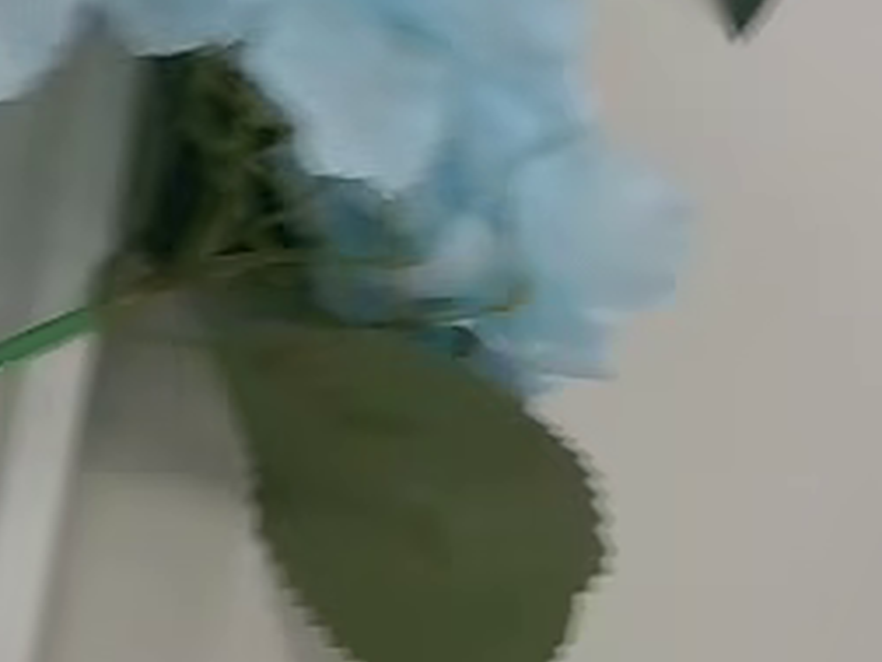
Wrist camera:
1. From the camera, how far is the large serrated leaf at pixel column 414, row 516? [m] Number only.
0.309
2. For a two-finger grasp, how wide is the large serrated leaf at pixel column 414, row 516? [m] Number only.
0.088
